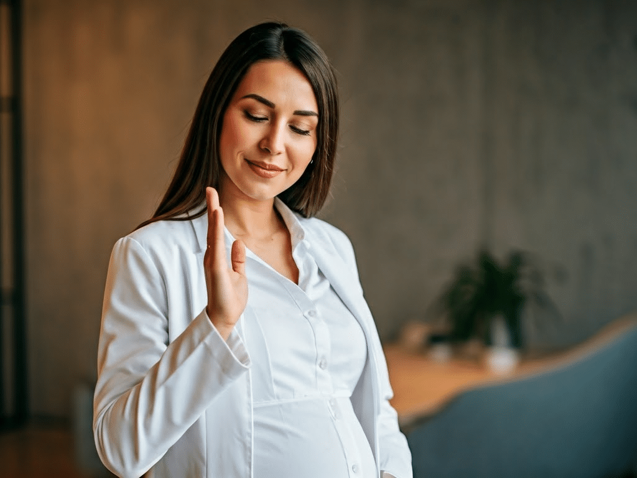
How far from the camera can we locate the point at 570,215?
4.68m

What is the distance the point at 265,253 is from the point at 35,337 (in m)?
4.94

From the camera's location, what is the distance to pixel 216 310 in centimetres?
120

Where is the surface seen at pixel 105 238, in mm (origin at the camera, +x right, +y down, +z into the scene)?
(-1339, -6, 5830)

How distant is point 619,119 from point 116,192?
2.98 m

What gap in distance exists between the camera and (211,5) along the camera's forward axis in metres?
5.48

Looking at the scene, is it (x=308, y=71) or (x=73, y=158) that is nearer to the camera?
(x=308, y=71)

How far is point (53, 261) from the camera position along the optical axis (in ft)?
19.6

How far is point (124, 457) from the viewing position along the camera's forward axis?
119 cm

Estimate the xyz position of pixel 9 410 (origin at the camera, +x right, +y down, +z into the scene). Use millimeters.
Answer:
(-1981, 1097, 5919)

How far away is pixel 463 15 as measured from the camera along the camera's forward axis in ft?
15.9

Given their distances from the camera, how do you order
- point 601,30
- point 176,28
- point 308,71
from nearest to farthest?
point 308,71 → point 601,30 → point 176,28

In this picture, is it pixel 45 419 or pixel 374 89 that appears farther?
pixel 45 419

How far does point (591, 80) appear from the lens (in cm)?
462

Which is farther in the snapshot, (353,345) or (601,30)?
(601,30)

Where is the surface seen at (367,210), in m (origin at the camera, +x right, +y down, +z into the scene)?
(0.27, -0.15, 5.09)

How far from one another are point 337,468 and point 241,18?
14.3 feet

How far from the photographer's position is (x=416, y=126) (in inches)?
196

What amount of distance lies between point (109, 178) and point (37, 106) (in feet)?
2.36

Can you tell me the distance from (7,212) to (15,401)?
119 centimetres

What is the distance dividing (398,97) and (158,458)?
396 cm

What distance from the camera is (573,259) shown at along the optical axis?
4.67 m

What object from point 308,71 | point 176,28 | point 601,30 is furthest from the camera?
point 176,28
